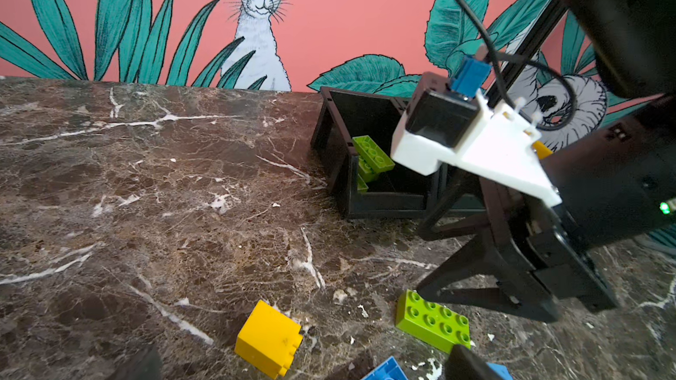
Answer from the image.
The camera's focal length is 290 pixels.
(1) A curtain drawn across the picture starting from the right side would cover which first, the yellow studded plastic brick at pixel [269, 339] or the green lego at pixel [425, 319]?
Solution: the green lego
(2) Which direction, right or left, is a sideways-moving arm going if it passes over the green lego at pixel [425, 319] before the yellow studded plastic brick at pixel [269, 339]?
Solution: left
